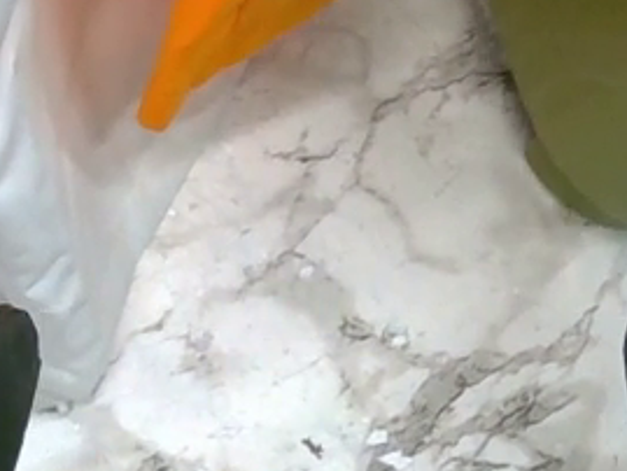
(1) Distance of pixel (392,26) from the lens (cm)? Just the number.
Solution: 43
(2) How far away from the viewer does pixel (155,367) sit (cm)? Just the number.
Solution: 35
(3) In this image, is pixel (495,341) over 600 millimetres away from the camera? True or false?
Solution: False
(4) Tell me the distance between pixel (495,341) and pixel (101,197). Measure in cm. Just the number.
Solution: 17
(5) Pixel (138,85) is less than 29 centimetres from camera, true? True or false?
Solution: False
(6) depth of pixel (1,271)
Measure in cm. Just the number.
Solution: 27
